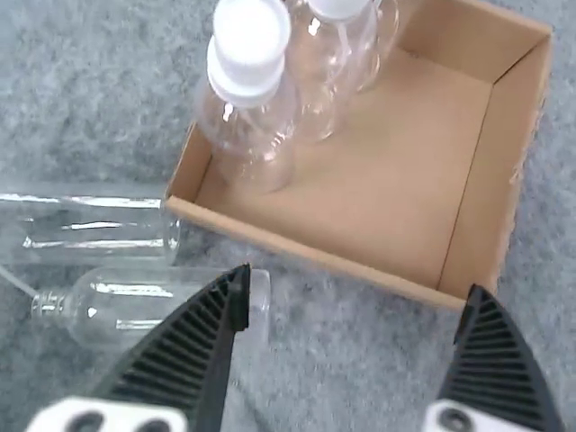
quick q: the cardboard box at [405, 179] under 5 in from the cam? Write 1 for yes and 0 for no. 0
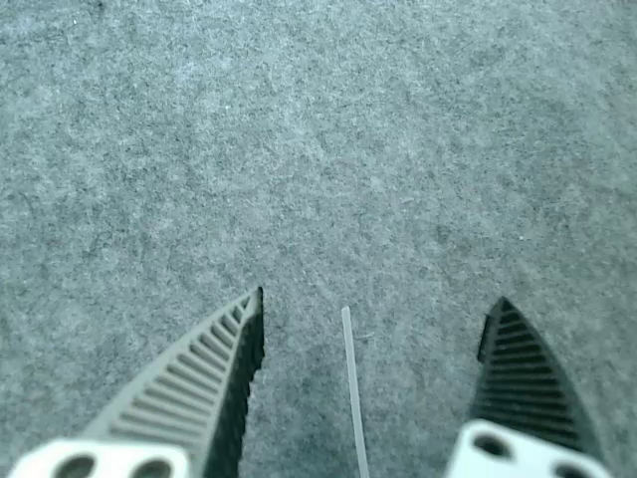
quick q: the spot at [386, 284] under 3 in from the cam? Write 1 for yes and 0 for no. 0
